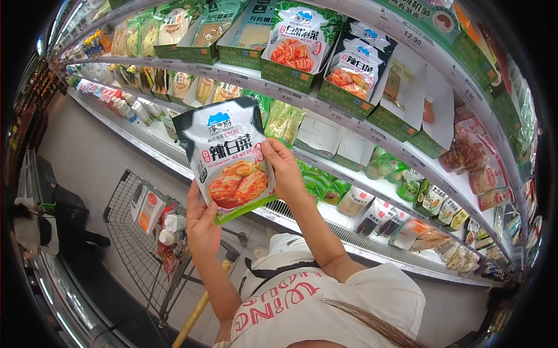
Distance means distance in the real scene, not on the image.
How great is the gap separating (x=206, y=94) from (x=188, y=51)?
33.6cm

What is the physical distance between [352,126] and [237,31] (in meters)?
0.454

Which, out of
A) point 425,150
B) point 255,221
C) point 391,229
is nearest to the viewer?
point 425,150

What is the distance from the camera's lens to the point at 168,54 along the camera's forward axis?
415 millimetres

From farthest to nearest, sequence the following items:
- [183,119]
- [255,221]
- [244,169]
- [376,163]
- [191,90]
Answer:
[255,221], [191,90], [376,163], [244,169], [183,119]

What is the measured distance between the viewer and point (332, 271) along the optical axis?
333 millimetres

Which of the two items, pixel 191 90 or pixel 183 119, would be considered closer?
pixel 183 119

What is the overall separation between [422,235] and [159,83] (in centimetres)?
178.7

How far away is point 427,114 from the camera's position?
430 millimetres

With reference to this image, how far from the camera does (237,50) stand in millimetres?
374

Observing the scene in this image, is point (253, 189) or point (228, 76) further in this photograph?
point (228, 76)

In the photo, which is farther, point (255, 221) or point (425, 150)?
point (255, 221)

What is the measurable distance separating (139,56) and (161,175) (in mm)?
1342

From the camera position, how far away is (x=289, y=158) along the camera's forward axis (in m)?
0.318

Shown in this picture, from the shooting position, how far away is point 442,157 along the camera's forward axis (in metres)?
0.387

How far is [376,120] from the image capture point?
385mm

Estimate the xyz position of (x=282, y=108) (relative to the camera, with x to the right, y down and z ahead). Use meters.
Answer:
(0.015, -0.270, 0.693)

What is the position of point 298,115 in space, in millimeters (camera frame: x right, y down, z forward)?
(81, -238, 687)

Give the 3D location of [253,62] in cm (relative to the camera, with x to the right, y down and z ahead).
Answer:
(-6.7, -30.1, 40.7)

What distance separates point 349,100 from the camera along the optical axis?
1.180ft

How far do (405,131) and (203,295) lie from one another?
0.708 meters

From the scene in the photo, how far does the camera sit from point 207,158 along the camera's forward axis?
0.870 feet

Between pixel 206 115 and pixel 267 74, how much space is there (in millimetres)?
231
